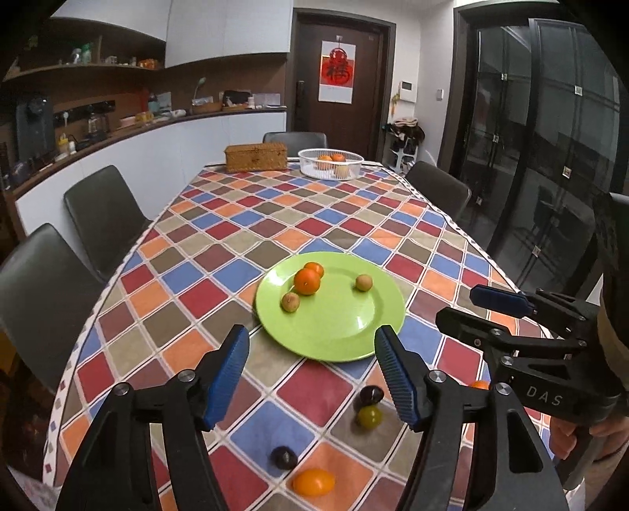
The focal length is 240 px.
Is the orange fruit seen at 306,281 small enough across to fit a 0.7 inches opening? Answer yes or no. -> No.
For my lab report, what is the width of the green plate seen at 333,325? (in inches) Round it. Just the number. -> 9
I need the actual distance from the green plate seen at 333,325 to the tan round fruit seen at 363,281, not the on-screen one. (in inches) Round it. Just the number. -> 4
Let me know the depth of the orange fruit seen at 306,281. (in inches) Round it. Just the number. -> 14
